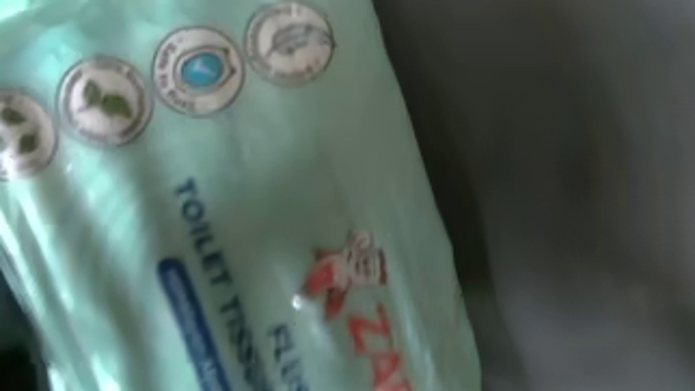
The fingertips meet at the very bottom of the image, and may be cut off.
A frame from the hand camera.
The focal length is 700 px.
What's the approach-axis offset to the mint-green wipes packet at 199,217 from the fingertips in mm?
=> 31 millimeters
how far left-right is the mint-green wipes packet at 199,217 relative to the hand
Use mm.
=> left 33 millimeters
